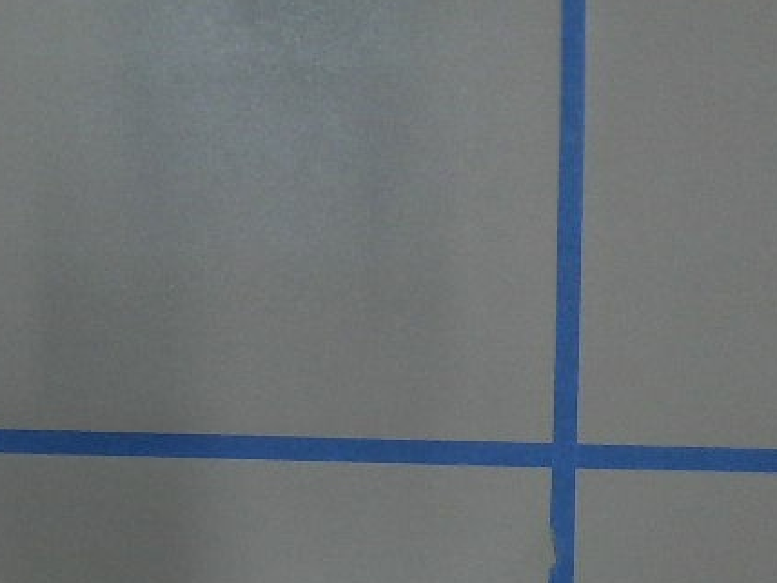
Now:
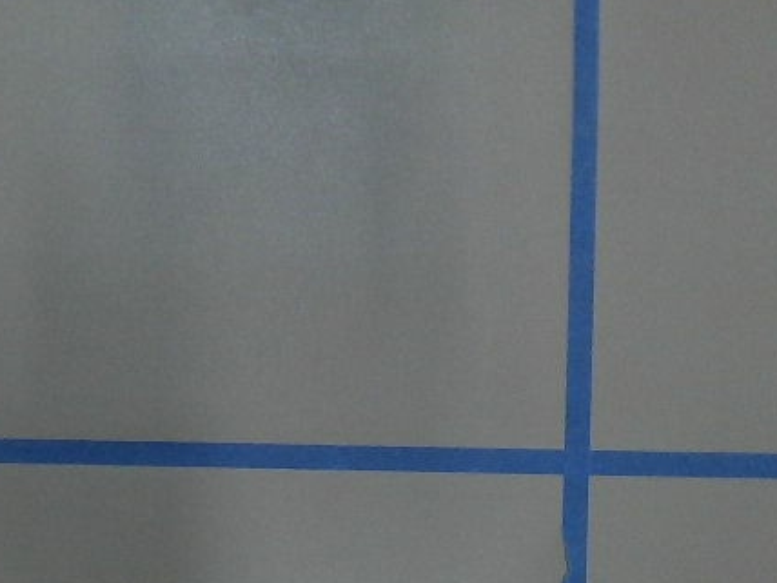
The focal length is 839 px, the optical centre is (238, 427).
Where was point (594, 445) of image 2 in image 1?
[581, 439]
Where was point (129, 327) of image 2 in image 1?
[134, 323]
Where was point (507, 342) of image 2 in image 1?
[497, 339]
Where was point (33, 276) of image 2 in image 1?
[41, 273]
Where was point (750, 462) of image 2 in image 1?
[731, 456]
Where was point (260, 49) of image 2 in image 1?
[261, 58]
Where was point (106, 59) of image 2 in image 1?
[113, 65]
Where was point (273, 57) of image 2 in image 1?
[273, 65]
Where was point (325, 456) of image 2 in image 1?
[322, 448]
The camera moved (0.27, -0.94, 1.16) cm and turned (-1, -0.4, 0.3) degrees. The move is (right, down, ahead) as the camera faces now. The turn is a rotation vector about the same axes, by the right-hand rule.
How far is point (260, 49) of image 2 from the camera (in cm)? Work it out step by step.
Same point in image 1: (261, 58)
Lens distortion: small
Corrected for the turn = (261, 58) rotated by (1, 0.4, -0.3) degrees = (265, 40)
Parallax in y = 40 - 49 = -9 px, too small to triangulate
Depth ≈ 33.7 cm
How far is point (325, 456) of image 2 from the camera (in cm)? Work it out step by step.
Same point in image 1: (322, 448)
Lens distortion: small
Corrected for the turn = (322, 448) rotated by (1, 0.4, -0.3) degrees = (328, 433)
Parallax in y = 433 - 456 = -23 px
Pixels from centre = 433 - 427 = 6 px
Depth = (focal length * move down - pixels from centre * move ahead) / parallax = (839 * (-0.94) - 6 * 1.16) / (-23) = (-788.66 - 6.96) / (-23) = -795.62 / (-23) = 34.6 cm
